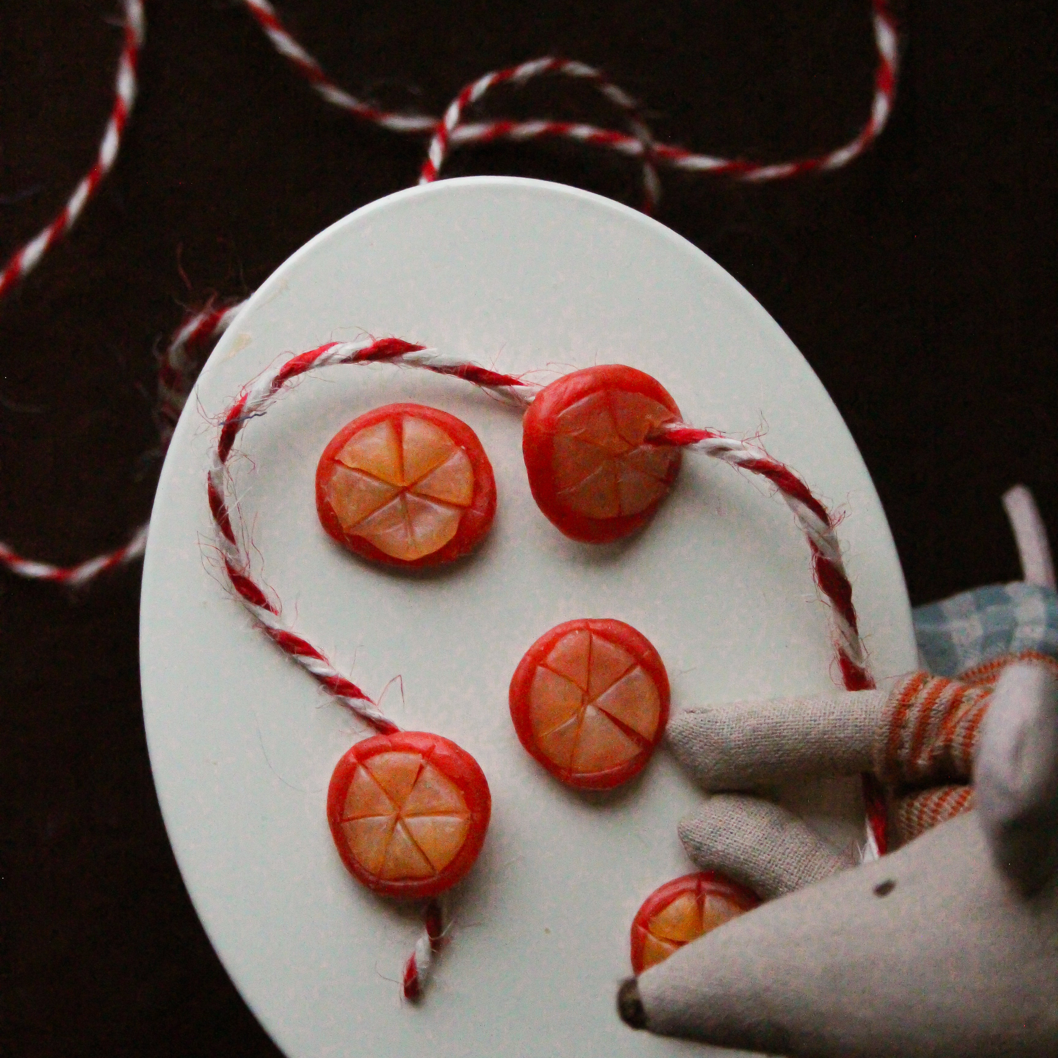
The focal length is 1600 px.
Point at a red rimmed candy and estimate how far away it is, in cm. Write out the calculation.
Pixel: (405, 487)
Endpoints: (317, 474), (494, 497)
Size in pixels = √((494 − 317)² + (497 − 474)²) = 178 px
True size ≈ 1.7 cm
Distance from the camera = focal length × true size / size in pixels = 1600 × 1.7 / 178 = 15.3 cm
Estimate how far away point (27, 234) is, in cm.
20.0
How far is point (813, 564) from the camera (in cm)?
15.3
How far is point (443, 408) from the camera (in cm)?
15.6
